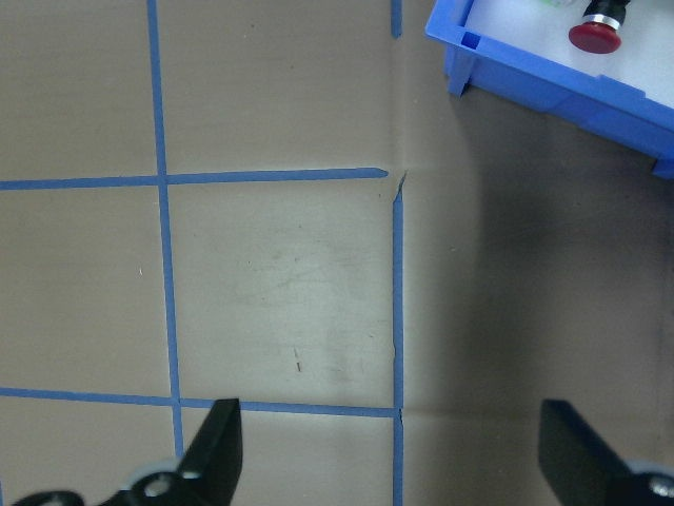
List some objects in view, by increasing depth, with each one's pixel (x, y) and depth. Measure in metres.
- blue plastic bin: [602, 105], 0.298 m
- red push button: [590, 37], 0.387 m

